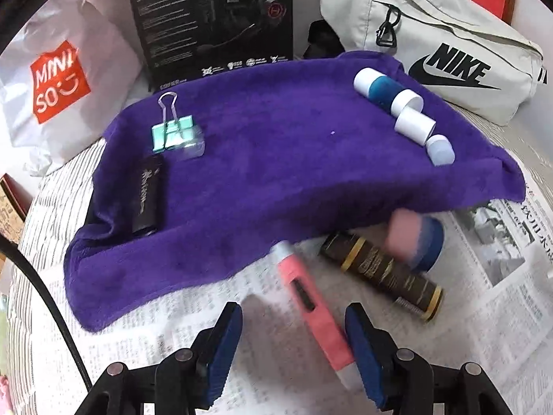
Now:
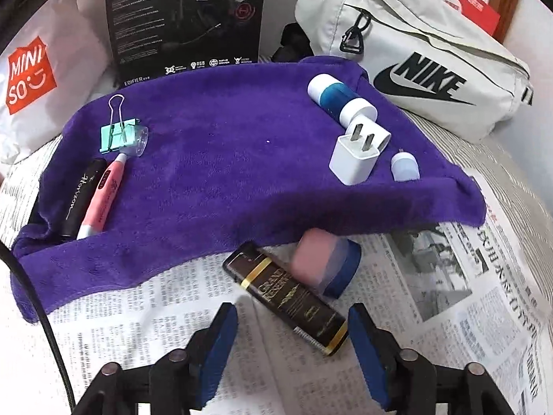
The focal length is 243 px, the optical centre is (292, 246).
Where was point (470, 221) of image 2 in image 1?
[514, 197]
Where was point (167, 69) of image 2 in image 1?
[204, 71]
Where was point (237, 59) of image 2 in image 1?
[274, 58]
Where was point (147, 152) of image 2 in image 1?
[208, 148]
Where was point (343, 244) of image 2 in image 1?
[427, 221]
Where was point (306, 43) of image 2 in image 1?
[335, 39]
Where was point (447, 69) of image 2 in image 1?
[473, 57]
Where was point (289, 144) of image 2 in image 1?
[352, 135]
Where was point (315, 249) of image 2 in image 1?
[405, 227]
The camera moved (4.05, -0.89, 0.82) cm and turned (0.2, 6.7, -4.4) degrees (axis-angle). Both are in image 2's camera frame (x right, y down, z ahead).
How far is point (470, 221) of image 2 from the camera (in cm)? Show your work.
In image 1: (514, 197)
Lens distortion: too large to triangulate
Estimated depth ≈ 17.8 cm
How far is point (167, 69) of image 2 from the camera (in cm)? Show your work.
In image 1: (204, 71)
Lens distortion: too large to triangulate
Estimated depth ≈ 24.0 cm
